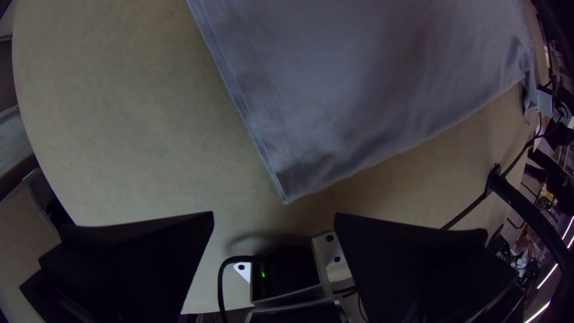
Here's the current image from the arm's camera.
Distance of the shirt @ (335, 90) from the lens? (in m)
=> 0.136 m
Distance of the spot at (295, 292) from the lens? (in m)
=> 0.147 m
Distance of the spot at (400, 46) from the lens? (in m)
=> 0.120 m
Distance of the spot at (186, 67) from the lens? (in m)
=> 0.124 m
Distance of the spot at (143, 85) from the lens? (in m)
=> 0.126 m
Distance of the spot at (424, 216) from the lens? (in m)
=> 0.195 m
